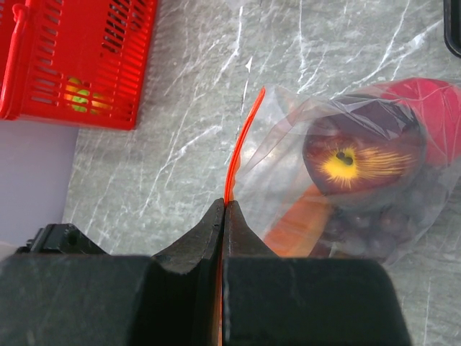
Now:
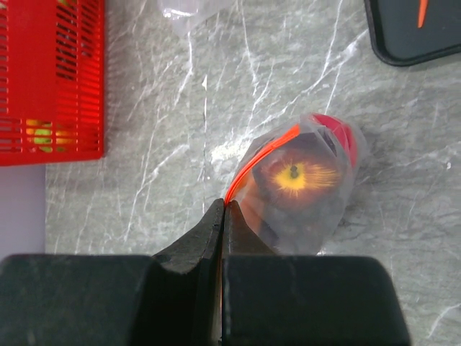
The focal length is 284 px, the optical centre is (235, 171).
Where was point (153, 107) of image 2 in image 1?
[191, 84]
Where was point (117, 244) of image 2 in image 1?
[131, 218]
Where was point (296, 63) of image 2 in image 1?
[351, 52]
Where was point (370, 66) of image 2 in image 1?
[437, 61]
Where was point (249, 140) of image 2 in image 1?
[287, 127]
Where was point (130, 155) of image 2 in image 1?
[161, 130]
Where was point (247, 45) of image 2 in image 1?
[300, 29]
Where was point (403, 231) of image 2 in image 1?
[450, 250]
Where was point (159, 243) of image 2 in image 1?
[174, 223]
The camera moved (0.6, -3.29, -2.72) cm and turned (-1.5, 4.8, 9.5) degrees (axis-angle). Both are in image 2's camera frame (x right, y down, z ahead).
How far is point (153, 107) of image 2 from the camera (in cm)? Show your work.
Same point in image 1: (191, 84)
Lens distortion: small
With the camera's turn undone = (191, 84) rotated by (1.5, -4.8, -9.5) degrees = (151, 85)
Disparity in y = 85 - 107 = -22 px
Pixels from centre = 85 - 171 = -86 px
Depth = (focal length × move down - pixels from centre × move ahead) / disparity = (284 × (-3.29) - (-86) × (-2.72)) / (-22) = (-934.36 - 233.92) / (-22) = -1168.28 / (-22) = 53.1 cm
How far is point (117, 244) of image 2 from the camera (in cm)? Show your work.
Same point in image 1: (131, 218)
Lens distortion: small
With the camera's turn undone = (131, 218) rotated by (1.5, -4.8, -9.5) degrees = (113, 231)
Disparity in y = 231 - 244 = -13 px
Pixels from centre = 231 - 171 = 60 px
Depth = (focal length × move down - pixels from centre × move ahead) / disparity = (284 × (-3.29) - 60 × (-2.72)) / (-13) = (-934.36 - (-163.2)) / (-13) = -771.16 / (-13) = 59.3 cm
